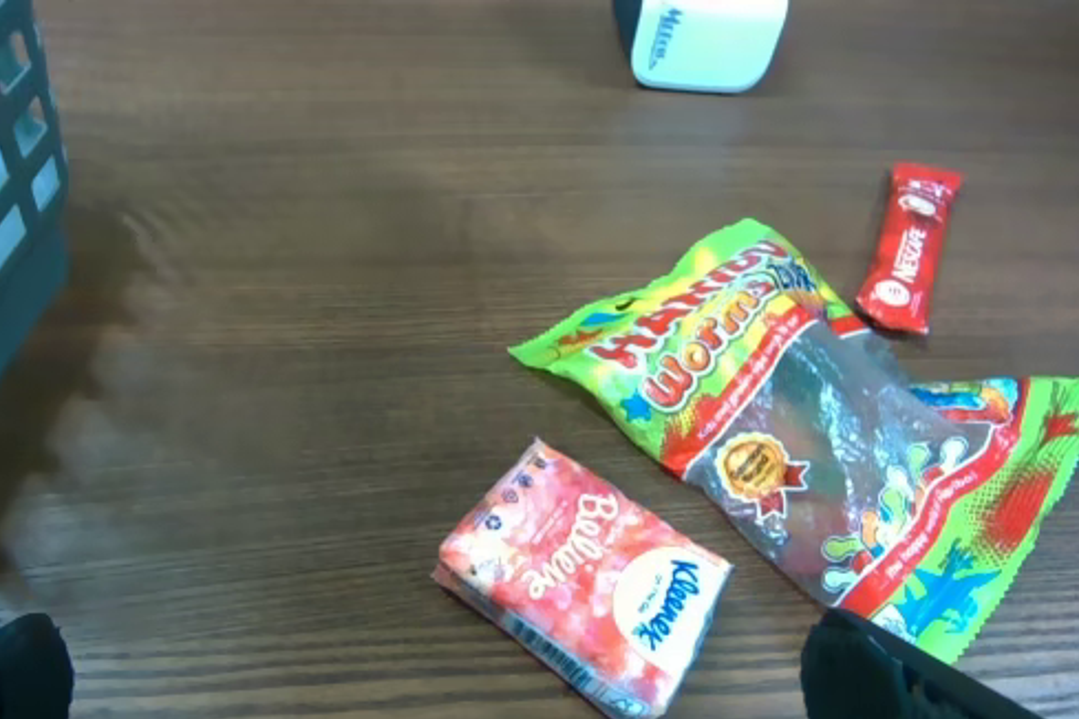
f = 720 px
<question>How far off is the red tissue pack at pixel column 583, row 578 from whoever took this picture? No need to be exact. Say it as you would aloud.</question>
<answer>twenty centimetres</answer>
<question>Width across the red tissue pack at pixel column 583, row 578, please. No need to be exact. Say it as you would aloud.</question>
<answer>seven centimetres</answer>
